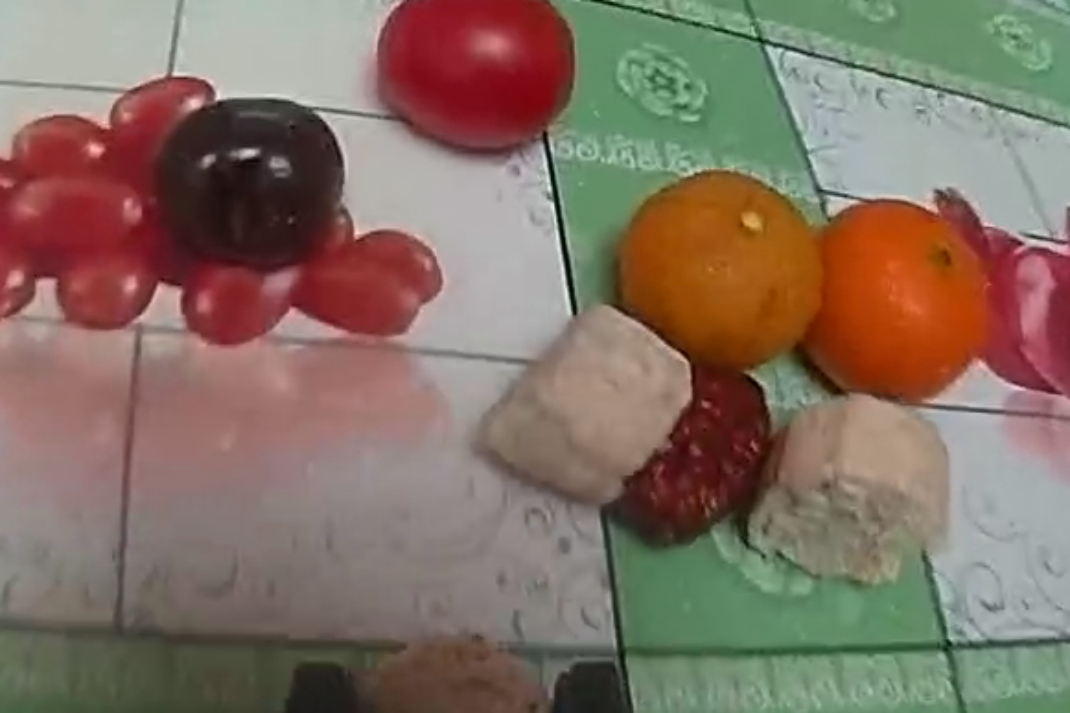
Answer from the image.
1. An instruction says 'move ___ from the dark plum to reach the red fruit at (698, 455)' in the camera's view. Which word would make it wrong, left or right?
Left.
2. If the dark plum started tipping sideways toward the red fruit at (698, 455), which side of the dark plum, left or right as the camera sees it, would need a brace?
Right.
